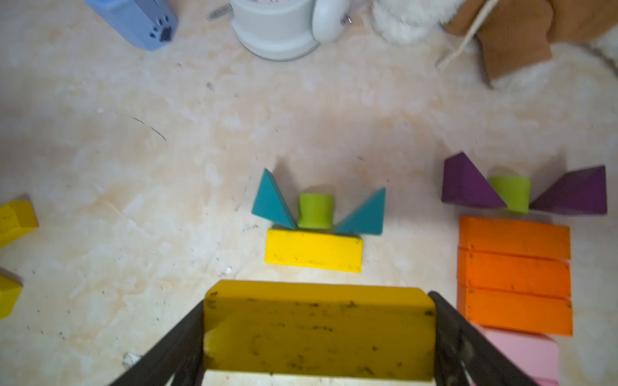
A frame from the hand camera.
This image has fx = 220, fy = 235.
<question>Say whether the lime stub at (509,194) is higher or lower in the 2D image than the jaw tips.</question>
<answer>higher</answer>
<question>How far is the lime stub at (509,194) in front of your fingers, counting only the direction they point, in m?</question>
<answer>about 0.116 meters</answer>
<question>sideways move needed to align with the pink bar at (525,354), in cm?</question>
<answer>right: 18.1 centimeters</answer>
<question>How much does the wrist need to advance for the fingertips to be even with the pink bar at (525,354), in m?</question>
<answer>about 0.045 meters</answer>
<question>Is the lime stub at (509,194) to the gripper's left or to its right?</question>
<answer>right</answer>
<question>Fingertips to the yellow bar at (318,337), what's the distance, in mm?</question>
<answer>about 18 millimeters</answer>
